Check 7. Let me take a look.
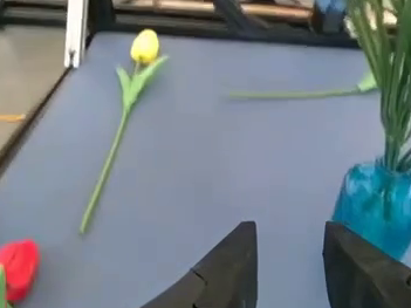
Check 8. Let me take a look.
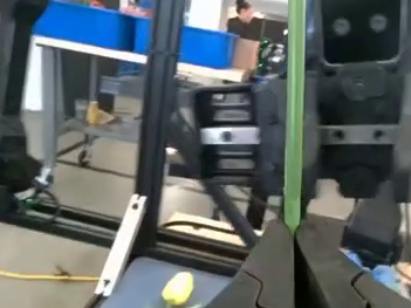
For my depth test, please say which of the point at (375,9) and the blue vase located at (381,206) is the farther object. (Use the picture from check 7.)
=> The blue vase located at (381,206)
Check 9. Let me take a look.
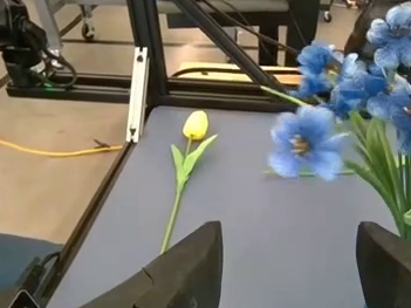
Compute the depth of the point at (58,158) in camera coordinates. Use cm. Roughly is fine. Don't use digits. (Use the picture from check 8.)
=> Three hundred thirty-four centimetres
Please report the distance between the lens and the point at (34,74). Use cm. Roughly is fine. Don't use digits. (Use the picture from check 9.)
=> Seventy-three centimetres
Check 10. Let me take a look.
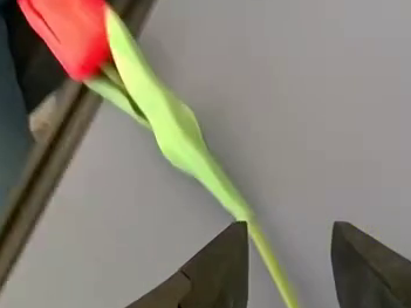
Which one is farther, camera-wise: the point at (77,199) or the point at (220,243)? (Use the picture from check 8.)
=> The point at (77,199)
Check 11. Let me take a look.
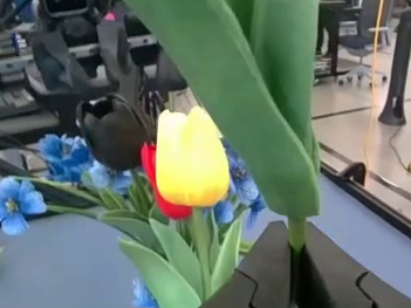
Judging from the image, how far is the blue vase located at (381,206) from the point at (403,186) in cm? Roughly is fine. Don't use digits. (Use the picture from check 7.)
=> Two centimetres
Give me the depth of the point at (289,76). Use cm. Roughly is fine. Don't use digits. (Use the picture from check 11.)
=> Eight centimetres
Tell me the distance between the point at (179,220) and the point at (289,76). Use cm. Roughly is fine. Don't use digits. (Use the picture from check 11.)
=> Fourteen centimetres
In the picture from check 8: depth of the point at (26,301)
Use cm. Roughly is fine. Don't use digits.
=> One hundred seventy-two centimetres
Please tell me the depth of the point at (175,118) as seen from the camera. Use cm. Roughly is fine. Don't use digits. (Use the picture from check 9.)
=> Sixty-six centimetres
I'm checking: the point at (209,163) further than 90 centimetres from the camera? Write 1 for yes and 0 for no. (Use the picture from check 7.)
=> 0
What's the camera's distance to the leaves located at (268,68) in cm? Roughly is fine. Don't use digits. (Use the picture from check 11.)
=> Eight centimetres
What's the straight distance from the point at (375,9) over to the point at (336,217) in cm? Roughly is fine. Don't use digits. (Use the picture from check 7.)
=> Sixteen centimetres
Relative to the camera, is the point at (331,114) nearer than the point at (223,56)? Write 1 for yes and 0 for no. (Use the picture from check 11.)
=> 0
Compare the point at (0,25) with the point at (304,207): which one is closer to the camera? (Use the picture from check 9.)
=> The point at (304,207)
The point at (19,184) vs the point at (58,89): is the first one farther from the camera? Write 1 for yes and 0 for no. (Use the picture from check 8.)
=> 0
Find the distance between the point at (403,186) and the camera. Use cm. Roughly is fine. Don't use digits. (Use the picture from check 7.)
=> Twenty-four centimetres
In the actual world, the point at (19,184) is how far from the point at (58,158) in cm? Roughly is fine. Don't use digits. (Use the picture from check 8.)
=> Two hundred eighty-two centimetres
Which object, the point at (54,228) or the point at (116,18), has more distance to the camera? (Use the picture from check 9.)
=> The point at (116,18)
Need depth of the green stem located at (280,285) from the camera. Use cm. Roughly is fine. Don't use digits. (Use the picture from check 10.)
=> Fifteen centimetres
